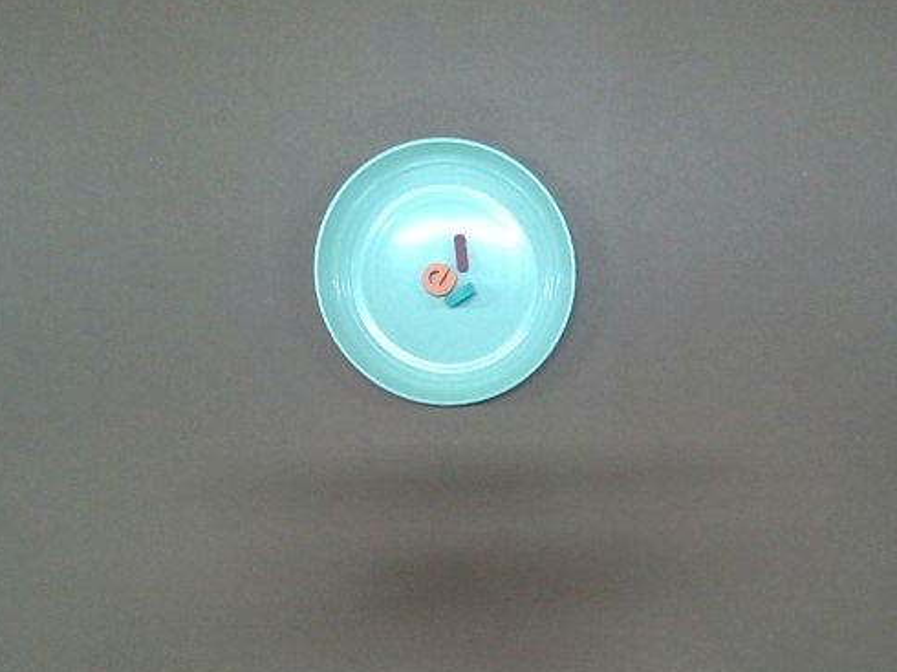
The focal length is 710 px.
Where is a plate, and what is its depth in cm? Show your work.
Location: (392, 222)
Opposite edges: (444, 138), (444, 403)
Apparent span = 403 - 138 = 265 px
True span ≈ 19.8 cm
Depth = focal length · true span / apparent span = 710 · 19.8 / 265 = 53.0 cm
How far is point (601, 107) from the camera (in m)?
0.540
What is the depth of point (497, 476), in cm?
59.3
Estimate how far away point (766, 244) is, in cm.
56.2
